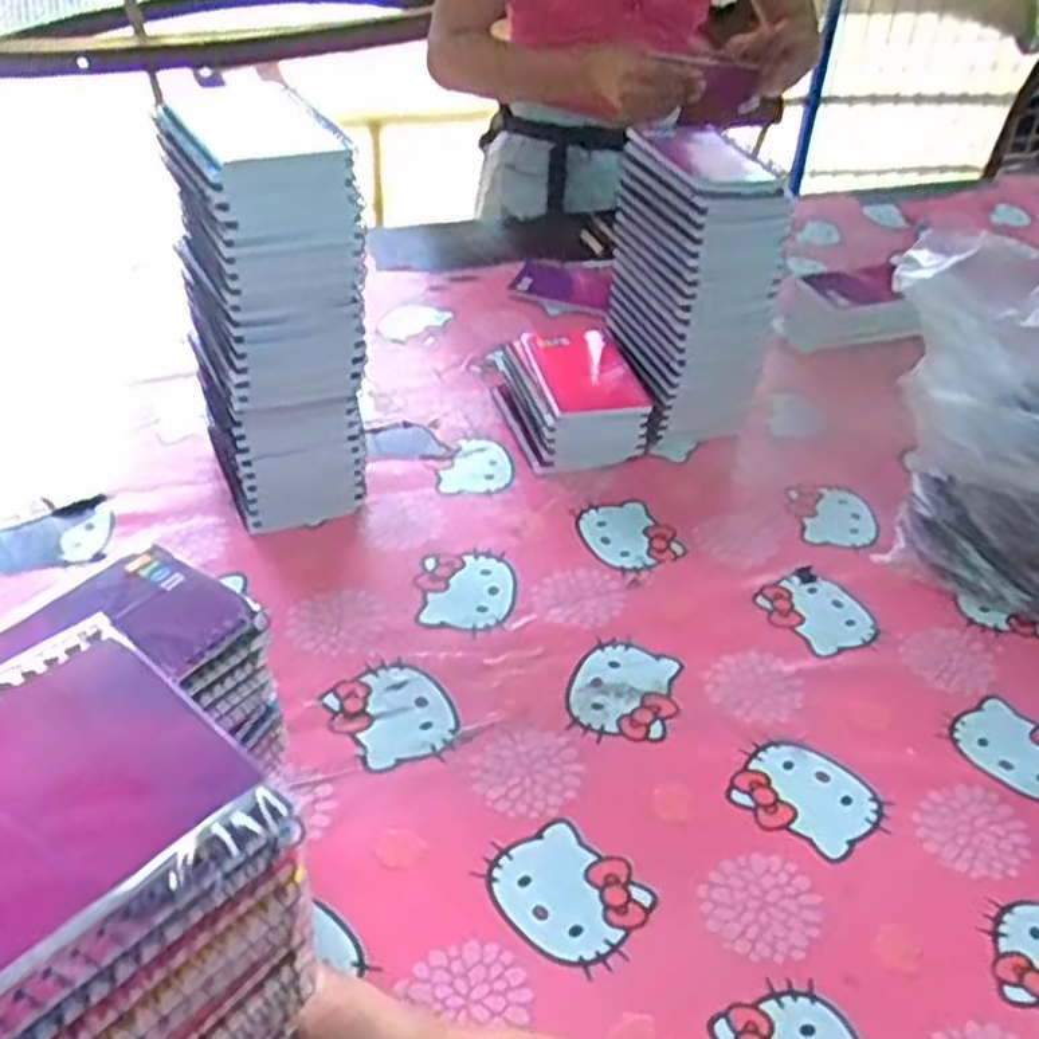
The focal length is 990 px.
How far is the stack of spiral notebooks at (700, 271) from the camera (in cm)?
85.5
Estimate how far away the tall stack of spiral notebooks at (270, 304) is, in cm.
69.7
